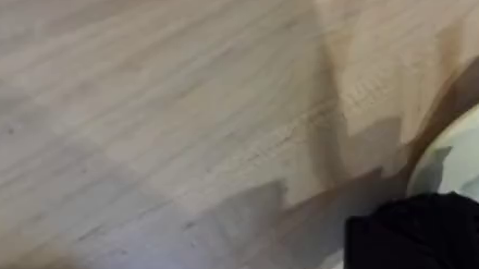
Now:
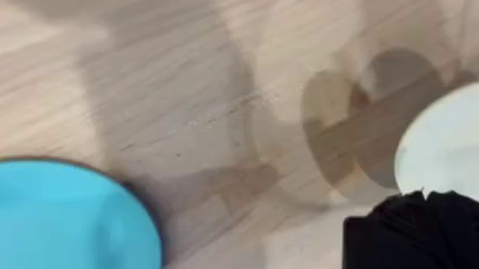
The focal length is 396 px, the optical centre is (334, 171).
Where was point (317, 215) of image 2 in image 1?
hidden
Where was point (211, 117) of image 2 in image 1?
[254, 154]
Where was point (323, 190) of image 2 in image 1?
hidden
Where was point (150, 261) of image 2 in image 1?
out of view
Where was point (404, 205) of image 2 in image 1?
on the gripper
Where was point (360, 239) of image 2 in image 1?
on the gripper
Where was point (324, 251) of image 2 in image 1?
out of view
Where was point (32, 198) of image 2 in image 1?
out of view
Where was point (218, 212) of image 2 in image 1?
out of view
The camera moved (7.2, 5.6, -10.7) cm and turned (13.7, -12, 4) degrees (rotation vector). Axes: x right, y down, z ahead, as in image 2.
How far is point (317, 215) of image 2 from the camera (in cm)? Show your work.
Match in image 1: hidden, so can't triangulate
Depth by eye ≈ 28.9 cm
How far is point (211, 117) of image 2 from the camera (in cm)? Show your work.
Match in image 1: (254, 154)
Lens distortion: small
With the camera's turn undone = (254, 154) rotated by (-13.7, 12, -4) degrees = (340, 252)
Shift in y = 252 − 117 = 135 px
Pixels from centre = 252 − 171 = 81 px
Depth = (focal length × move down − pixels from centre × move ahead) / shift = (396 × 5.6 − 81 × (-10.7)) / 135 = (2217.6 − (-866.7)) / 135 = 3084.3 / 135 = 22.8 cm
